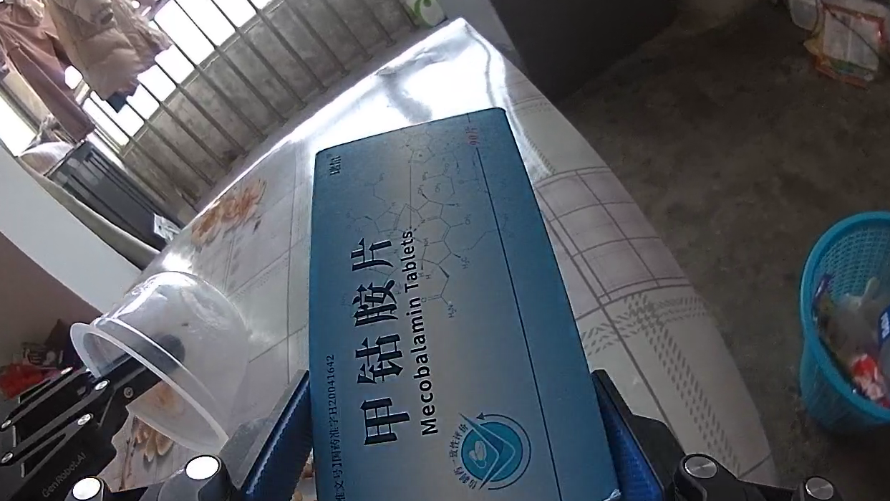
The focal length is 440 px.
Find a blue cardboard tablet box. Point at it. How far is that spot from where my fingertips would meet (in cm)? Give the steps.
Where the fingertips would meet: pixel (463, 389), depth ≈ 12.9 cm
Blue cardboard tablet box: pixel (445, 322), depth ≈ 10.3 cm
Forward = object depth - fingertip depth = 10.3 - 12.9 = -2.6 cm
Right of the fingertips ≈ -0.5 cm
Down from the fingertips ≈ -2.4 cm
Total distance = √(forward² + right² + down²) = √((-2.6)² + (-0.5)² + (-2.4)²) = 3.6 cm
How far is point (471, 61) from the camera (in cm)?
36.7
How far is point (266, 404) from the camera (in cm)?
24.3
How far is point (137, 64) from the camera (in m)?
1.266
